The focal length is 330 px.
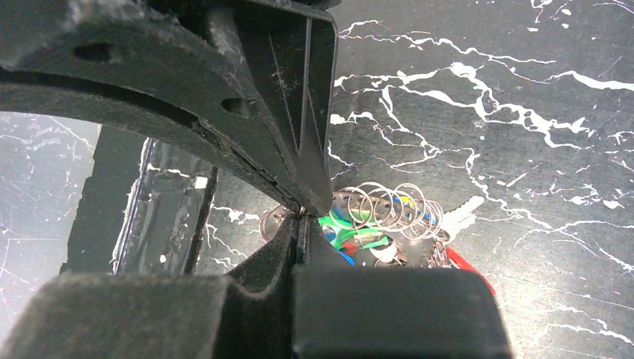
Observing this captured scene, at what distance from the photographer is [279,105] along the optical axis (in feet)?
0.354

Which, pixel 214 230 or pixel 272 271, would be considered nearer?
pixel 272 271

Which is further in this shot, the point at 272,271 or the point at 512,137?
the point at 512,137

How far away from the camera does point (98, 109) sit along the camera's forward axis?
74mm

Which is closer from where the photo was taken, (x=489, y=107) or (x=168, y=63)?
(x=168, y=63)

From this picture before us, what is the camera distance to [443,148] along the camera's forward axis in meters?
0.257

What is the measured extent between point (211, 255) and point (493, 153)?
0.243 m

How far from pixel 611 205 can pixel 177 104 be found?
0.298 m

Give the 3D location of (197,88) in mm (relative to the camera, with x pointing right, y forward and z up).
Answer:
(-25, 67, 19)

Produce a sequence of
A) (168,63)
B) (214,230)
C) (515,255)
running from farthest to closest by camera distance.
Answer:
(214,230)
(515,255)
(168,63)

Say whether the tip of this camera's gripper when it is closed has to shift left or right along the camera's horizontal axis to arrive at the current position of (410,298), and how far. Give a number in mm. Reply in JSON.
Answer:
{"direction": "right", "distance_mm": 17}

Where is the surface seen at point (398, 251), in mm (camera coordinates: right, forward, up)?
(62, 249, -53)

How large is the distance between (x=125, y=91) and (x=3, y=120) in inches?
14.91

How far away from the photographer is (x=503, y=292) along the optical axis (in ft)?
0.782

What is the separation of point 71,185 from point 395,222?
29.8 cm

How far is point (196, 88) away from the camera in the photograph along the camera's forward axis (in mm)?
67

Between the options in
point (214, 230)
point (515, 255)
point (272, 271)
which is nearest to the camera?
point (272, 271)

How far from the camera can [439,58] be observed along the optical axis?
26.7cm

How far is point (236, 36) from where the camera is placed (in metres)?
0.073

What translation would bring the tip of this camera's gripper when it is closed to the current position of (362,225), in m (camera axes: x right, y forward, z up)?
(0.043, 0.107, -0.016)

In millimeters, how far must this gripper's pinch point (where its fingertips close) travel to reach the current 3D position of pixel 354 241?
116

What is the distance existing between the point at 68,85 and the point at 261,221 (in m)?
0.217

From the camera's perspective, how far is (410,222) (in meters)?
0.252

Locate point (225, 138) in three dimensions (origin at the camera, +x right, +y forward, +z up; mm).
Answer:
(-26, 92, 13)

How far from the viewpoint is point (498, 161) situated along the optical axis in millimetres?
250

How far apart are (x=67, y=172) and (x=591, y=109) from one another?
45.3cm

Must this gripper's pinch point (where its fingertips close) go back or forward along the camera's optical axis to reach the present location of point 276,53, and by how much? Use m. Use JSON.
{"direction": "back", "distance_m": 0.043}
